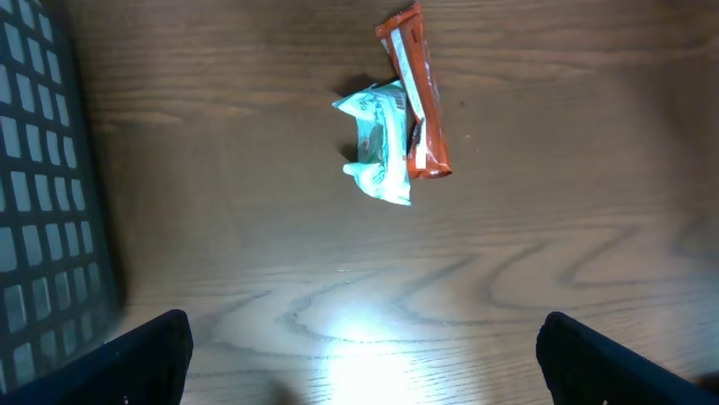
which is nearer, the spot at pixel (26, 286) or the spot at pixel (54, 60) spot at pixel (26, 286)
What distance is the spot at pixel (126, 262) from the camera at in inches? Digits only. 14
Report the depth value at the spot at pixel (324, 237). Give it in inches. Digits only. 15
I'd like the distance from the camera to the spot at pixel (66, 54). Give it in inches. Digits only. 14
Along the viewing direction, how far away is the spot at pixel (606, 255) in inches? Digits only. 16
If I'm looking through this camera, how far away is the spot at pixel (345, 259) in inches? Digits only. 15
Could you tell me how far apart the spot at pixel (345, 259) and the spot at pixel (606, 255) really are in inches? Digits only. 12
